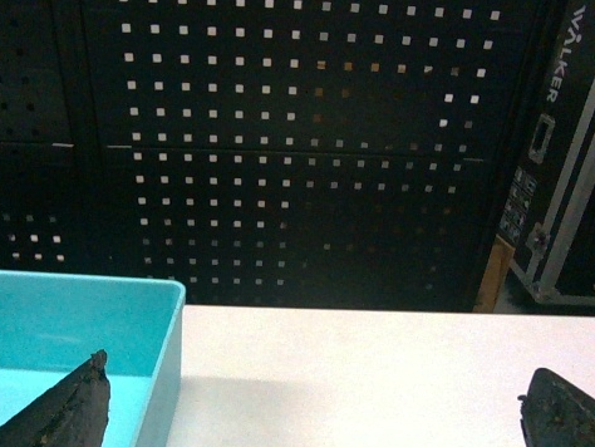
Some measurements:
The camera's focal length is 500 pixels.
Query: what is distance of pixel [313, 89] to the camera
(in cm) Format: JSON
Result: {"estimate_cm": 72.1}
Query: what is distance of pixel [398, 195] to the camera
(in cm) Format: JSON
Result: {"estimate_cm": 80.7}
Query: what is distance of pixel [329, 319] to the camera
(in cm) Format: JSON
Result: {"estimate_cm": 53.4}
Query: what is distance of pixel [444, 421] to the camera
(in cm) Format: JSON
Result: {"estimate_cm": 41.6}
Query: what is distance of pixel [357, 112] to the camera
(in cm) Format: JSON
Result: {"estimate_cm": 74.1}
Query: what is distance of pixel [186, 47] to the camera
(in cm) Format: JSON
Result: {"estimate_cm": 68.2}
